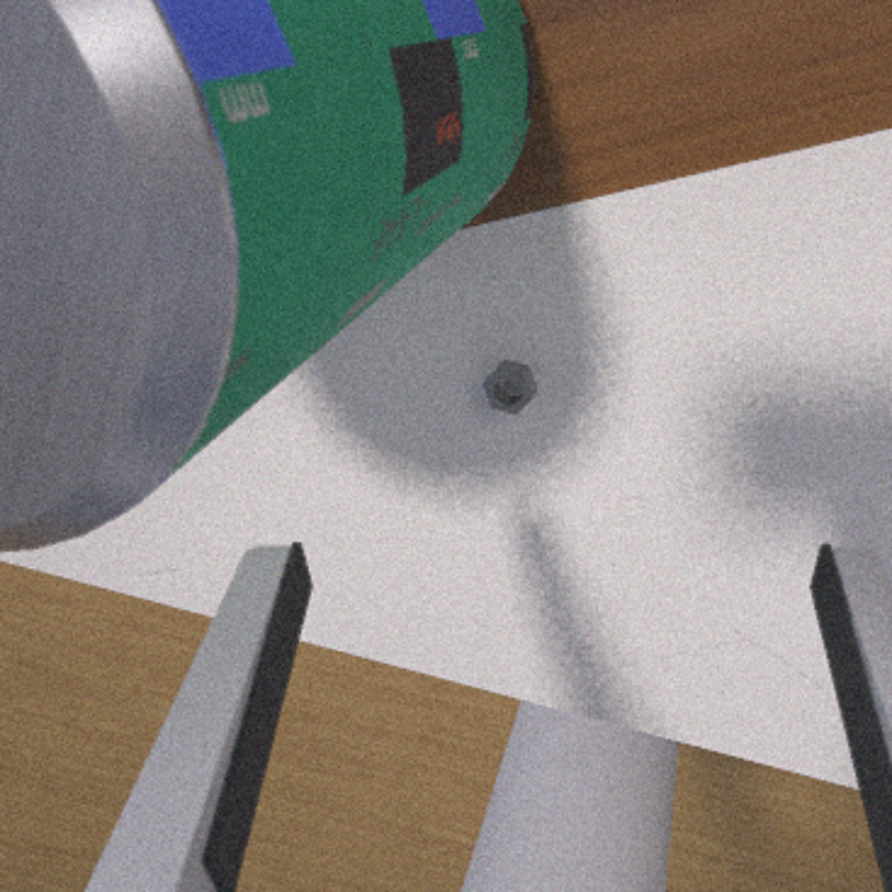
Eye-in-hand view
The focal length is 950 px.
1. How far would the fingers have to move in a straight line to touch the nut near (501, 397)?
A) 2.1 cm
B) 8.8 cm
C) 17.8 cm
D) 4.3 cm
B) 8.8 cm
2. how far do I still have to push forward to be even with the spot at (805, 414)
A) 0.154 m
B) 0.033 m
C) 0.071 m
C) 0.071 m
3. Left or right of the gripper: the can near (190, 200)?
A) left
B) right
A) left
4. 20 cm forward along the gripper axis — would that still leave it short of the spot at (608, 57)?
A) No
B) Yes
A) No
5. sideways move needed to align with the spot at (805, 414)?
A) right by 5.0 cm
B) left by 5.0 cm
A) right by 5.0 cm
